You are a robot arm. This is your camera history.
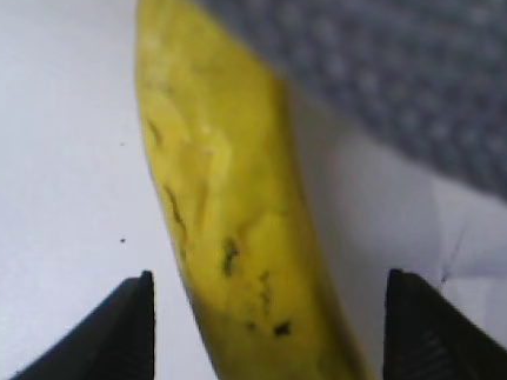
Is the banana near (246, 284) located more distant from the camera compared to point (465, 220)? nope
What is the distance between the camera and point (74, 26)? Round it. 0.16m
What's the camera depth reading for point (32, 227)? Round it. 0.17m
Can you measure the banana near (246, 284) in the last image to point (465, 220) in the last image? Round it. 0.07m
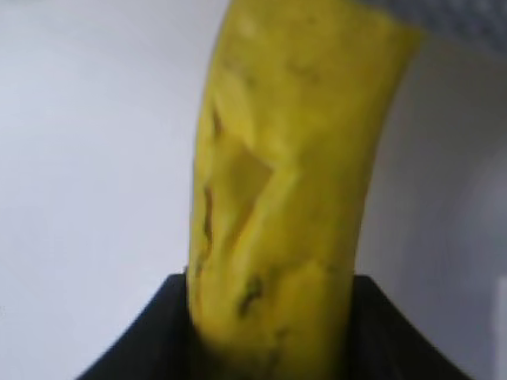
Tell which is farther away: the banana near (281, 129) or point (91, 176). point (91, 176)
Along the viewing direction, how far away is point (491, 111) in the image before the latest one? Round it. 0.13m
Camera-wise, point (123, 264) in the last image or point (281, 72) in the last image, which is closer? point (281, 72) in the last image
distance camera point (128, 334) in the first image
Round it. 0.10m
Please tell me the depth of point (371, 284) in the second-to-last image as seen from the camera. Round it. 0.16m
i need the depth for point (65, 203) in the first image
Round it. 0.17m
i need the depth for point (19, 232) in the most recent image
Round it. 0.19m
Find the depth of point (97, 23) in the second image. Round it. 0.17m
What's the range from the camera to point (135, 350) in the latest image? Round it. 0.09m
